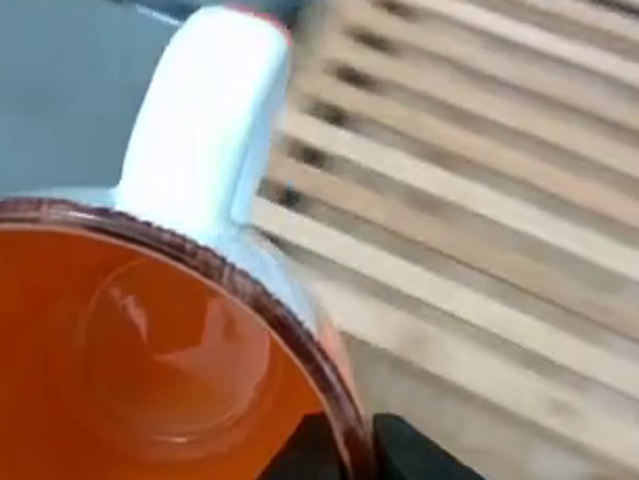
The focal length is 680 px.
the white handle at (195, 158) width, estimated: 2.0 centimetres
more distant of the orange mug at (32, 378) / the white handle at (195, 158): the orange mug
